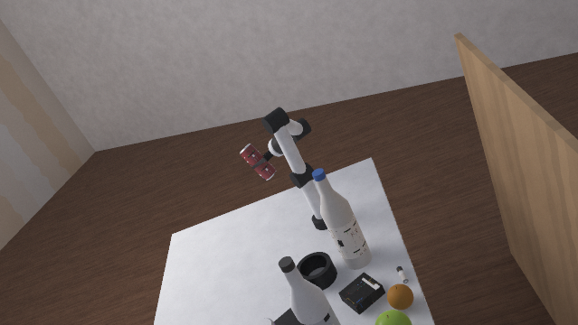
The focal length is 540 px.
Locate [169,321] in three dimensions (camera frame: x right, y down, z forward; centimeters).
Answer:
(-34.6, 46.4, 154.3)

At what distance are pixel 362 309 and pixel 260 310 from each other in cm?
29.5

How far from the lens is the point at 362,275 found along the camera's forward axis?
1.344 meters

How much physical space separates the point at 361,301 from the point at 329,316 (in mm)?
169

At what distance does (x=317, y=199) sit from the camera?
1.560 metres

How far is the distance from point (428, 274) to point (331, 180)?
2.199ft

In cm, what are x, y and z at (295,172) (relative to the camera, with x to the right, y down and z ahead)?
(1.8, 3.0, 151.4)

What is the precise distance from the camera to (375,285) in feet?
4.260

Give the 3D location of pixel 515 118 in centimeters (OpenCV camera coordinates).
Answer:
(54.8, -10.5, 132.9)

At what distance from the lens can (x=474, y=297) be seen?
1.983 metres

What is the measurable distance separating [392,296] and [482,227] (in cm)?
117.6

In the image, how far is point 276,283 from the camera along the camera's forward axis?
4.898ft

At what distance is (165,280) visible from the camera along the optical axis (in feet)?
5.644

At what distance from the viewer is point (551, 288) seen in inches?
64.51

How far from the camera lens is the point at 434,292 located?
2075mm

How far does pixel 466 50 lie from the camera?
1.554m
